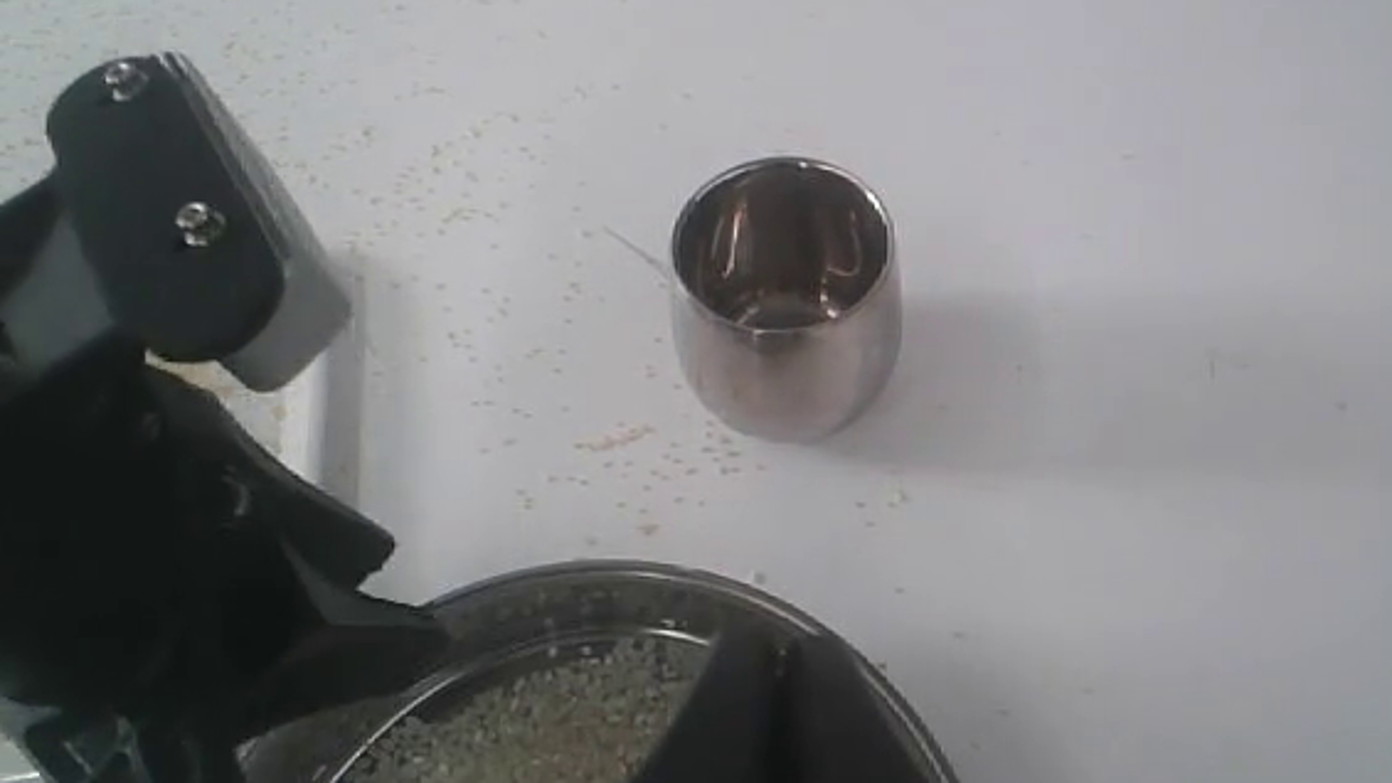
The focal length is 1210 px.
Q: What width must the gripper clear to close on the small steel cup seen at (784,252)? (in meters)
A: 0.067 meters
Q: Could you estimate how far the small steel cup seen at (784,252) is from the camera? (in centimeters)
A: 40.8 centimeters
